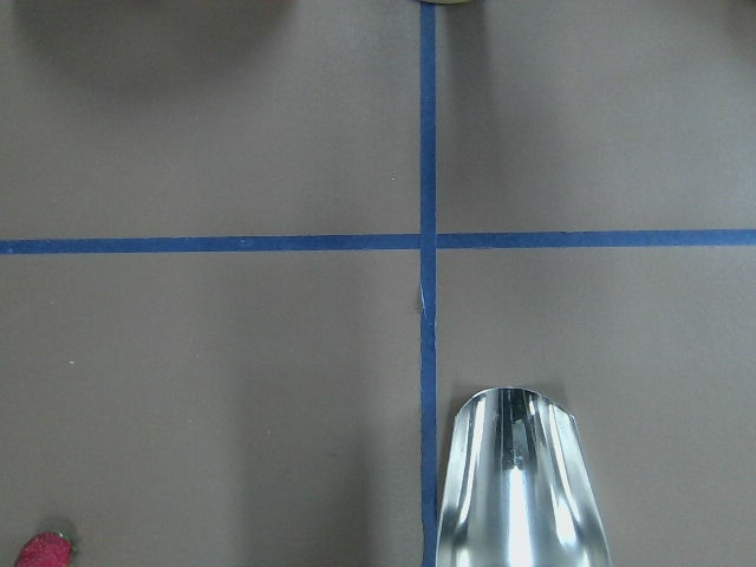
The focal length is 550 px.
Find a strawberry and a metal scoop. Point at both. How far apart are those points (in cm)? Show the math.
Strawberry: at (49, 549), depth ≈ 34.9 cm
Metal scoop: at (517, 508), depth ≈ 32.1 cm
Difference in the image plane ≈ 29.6 cm
Depth difference = 34.9 − 32.1 = 2.8 cm
Total distance = √(difference in the image plane² + depth difference²) = √(29.6² + 2.8²) = 29.7 cm
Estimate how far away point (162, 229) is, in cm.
37.0
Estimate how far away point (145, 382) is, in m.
0.367
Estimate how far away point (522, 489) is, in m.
0.323
